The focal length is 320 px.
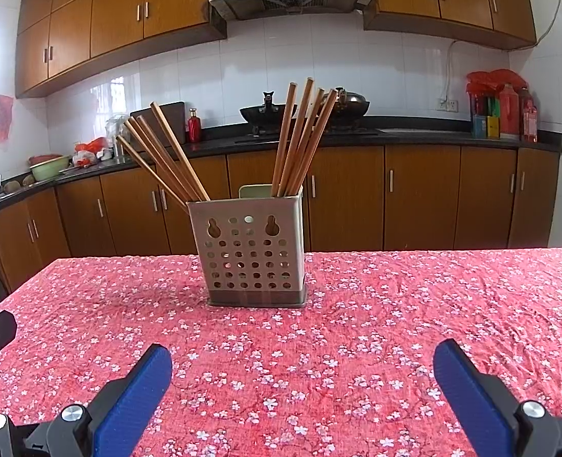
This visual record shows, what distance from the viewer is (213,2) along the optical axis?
1.376 m

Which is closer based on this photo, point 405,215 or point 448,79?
point 405,215

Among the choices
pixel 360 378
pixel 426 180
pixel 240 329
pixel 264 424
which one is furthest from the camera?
pixel 426 180

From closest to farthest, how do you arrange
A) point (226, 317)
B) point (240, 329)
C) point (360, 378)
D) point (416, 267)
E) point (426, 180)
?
1. point (360, 378)
2. point (240, 329)
3. point (226, 317)
4. point (416, 267)
5. point (426, 180)

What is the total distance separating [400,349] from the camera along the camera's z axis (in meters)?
0.290

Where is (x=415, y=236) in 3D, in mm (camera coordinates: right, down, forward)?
(698, 34, 1545)

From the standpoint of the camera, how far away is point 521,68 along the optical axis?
4.959 feet

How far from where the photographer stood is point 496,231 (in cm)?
148.9

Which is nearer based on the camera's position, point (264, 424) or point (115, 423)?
point (115, 423)

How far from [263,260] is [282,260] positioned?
23 mm

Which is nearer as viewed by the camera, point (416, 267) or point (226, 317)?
point (226, 317)

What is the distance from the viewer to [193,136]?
1916mm

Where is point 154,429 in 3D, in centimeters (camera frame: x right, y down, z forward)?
(-11.3, 16.7, 21.4)

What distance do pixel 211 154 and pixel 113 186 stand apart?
602 mm

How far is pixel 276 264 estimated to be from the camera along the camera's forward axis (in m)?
0.371

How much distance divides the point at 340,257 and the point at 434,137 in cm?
120.2

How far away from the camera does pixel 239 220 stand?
0.354m

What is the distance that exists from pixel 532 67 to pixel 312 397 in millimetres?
2341

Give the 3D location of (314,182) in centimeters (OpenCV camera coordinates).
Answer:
(15.7, -21.8, 148.8)

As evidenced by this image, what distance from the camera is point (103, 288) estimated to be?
0.469 metres

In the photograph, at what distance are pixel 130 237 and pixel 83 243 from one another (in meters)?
0.376

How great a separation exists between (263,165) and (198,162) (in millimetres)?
321

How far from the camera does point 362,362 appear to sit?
281mm
